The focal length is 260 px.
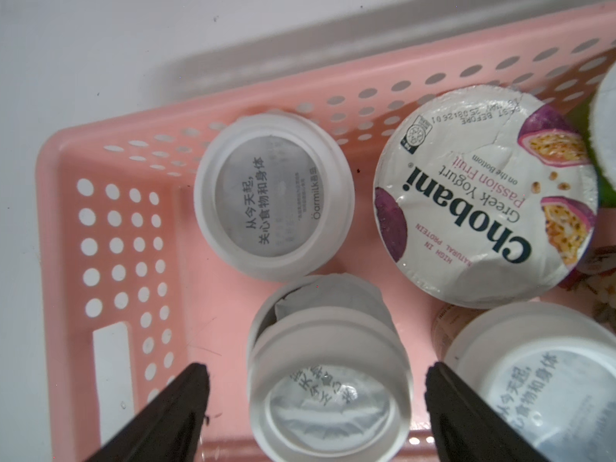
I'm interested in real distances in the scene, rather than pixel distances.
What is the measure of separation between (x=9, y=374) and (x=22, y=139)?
192 mm

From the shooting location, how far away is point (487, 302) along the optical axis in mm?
112

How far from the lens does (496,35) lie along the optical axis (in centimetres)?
9.5

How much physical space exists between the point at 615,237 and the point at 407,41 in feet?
0.572

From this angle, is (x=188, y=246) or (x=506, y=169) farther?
(x=188, y=246)

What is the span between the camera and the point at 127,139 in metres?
0.129

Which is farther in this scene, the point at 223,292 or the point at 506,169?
the point at 223,292

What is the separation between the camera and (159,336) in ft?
0.587

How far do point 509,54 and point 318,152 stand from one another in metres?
0.086

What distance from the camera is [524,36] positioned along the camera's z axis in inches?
3.66

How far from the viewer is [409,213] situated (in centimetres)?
12.1

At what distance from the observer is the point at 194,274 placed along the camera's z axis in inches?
7.87

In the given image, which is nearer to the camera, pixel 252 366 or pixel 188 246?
pixel 252 366

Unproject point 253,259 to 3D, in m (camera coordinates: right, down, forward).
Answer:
(-0.023, 0.011, 0.113)

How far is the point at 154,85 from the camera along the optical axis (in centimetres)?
21.4

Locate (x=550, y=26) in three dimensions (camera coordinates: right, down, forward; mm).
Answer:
(90, -71, 91)

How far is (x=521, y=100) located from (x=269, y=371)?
0.500 ft
